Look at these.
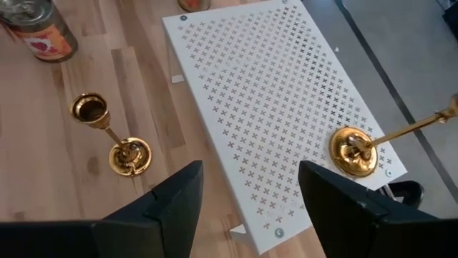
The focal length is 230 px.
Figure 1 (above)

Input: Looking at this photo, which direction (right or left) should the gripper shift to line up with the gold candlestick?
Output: left
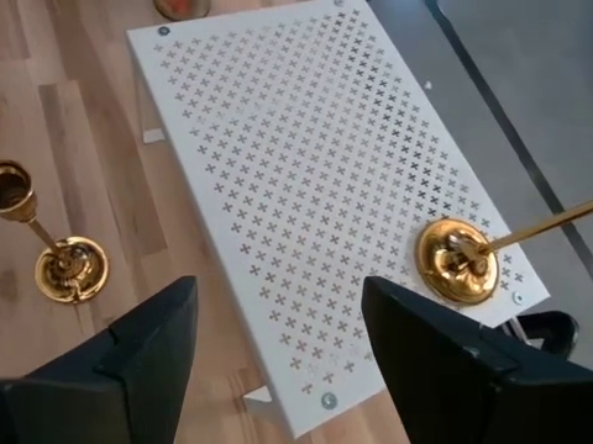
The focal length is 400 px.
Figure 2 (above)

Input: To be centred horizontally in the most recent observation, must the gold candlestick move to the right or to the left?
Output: right
